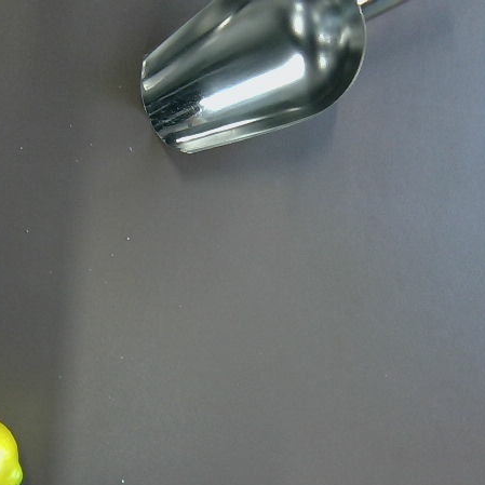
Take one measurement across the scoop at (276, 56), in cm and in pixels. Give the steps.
True span: about 14.7 cm
Edge pixels: (141, 93), (366, 32)
Span in pixels = sqrt((366 - 141)^2 + (93 - 32)^2) = 233 px
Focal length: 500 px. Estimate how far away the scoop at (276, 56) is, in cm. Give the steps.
Distance from the camera = focal length * true span / span in pixels = 500 * 14.7 / 233 = 31.5 cm
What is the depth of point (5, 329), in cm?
35.7
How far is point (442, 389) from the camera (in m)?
0.38
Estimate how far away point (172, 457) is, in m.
0.37
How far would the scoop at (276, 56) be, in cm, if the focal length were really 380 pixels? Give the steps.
Distance from the camera = focal length * true span / span in pixels = 380 * 14.7 / 233 = 24.0 cm
